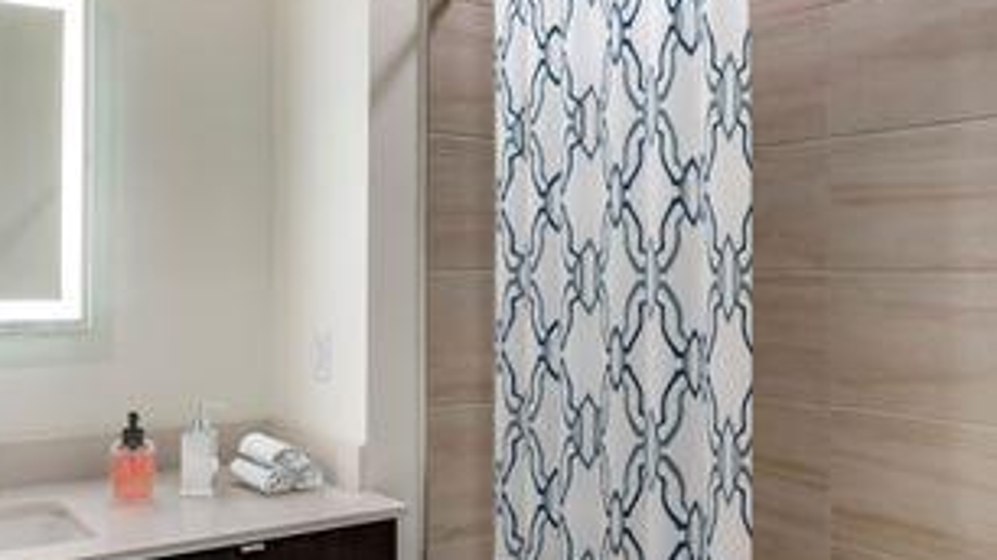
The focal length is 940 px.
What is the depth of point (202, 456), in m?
1.992
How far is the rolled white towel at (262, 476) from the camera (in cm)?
199.1
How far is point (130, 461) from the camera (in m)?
1.922
